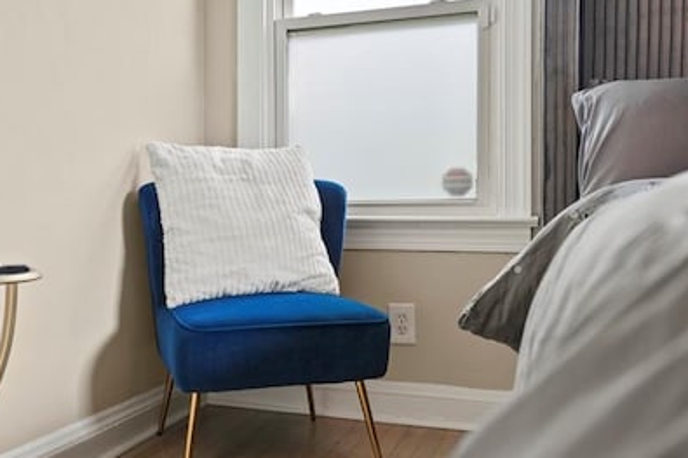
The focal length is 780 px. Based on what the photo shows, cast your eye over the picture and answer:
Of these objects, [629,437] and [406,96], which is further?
[406,96]

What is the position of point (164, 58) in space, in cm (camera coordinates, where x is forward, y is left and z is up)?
(247, 58, 55)

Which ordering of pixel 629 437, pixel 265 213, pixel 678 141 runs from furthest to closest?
pixel 265 213
pixel 678 141
pixel 629 437

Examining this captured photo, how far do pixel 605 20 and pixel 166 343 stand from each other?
4.93 feet

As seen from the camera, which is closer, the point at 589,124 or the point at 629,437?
the point at 629,437

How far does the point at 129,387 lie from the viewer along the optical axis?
2.28m

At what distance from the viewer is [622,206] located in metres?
0.77

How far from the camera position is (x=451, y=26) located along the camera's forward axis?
258 cm

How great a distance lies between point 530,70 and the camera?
96.5 inches

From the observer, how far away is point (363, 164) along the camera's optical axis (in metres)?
2.68

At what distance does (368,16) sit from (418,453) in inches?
55.6

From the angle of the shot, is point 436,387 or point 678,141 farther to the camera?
point 436,387

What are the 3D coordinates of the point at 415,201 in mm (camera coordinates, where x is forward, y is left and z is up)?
(2601, -230, 91)

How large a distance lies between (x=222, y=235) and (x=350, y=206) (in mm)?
598

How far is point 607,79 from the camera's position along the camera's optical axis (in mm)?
2270

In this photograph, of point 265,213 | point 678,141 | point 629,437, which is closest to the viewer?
point 629,437

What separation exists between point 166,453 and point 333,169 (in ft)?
3.61

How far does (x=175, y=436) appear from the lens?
7.78 ft

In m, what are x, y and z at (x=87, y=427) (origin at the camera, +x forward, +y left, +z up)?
(2.05, 0.70, -0.54)

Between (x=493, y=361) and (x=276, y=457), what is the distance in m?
0.75

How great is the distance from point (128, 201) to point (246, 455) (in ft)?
2.69

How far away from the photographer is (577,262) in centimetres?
76

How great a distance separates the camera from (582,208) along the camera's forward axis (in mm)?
1311
